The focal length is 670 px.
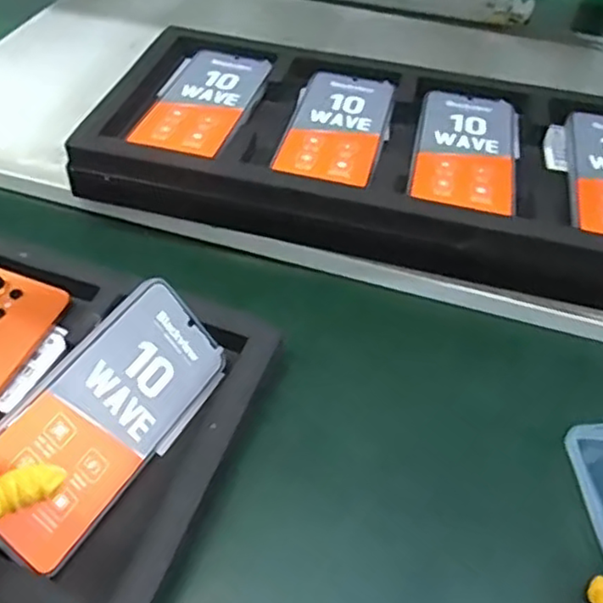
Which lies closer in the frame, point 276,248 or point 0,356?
point 0,356

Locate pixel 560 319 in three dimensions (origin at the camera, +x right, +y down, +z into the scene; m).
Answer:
(0.191, 0.012, 0.507)

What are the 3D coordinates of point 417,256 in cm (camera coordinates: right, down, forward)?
(8.8, -3.5, 51.5)

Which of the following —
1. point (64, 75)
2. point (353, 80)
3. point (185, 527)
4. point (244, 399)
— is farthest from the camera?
point (64, 75)

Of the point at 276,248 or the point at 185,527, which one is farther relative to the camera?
the point at 276,248

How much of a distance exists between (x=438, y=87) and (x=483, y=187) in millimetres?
139

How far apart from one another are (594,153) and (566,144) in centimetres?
2.7

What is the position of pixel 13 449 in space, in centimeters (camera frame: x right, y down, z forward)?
(-15.5, 7.9, 35.7)

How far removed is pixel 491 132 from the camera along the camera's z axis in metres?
0.559

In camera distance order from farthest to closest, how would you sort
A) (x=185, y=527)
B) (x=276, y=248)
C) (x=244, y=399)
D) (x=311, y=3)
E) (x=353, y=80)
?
(x=311, y=3), (x=353, y=80), (x=276, y=248), (x=244, y=399), (x=185, y=527)

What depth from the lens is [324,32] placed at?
832mm

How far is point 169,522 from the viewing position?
36.9 centimetres

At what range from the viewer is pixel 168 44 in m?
0.613

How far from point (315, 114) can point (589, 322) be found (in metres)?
0.271

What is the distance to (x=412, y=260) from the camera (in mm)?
522

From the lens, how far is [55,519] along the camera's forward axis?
364 mm

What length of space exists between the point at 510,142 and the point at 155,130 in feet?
0.967

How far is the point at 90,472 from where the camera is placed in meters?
0.381

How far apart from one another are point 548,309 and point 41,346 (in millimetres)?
370

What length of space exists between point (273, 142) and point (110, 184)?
0.451 ft

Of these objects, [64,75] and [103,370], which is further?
[64,75]

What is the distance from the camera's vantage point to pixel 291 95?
0.593 meters

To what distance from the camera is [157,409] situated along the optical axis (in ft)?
1.364
